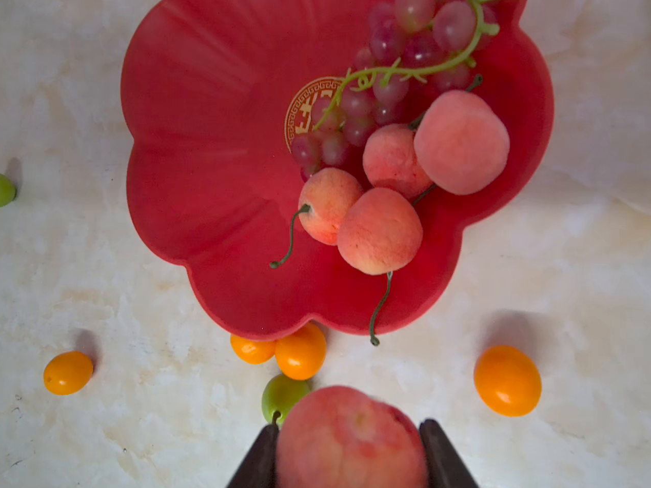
Gust hitting the orange ball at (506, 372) on its outward-facing side: would it move right or left in the photo?
=> Left
Would the orange ball survive a crop that discards everything to the right of the gripper?
=> No
